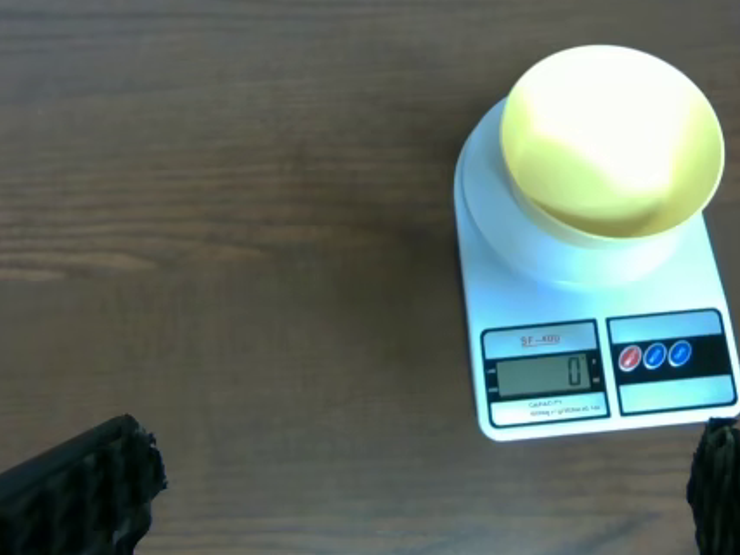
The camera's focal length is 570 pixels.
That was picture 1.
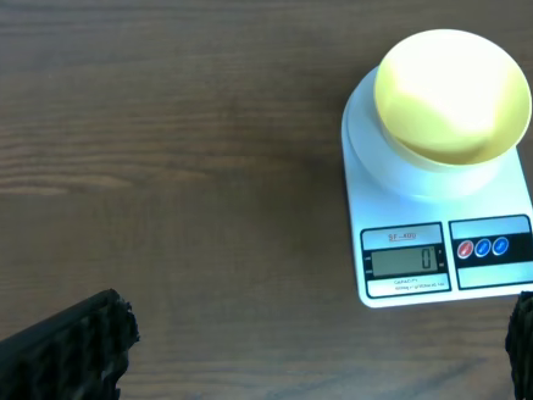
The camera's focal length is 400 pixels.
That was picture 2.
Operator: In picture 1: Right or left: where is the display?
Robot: right
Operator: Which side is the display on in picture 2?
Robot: right
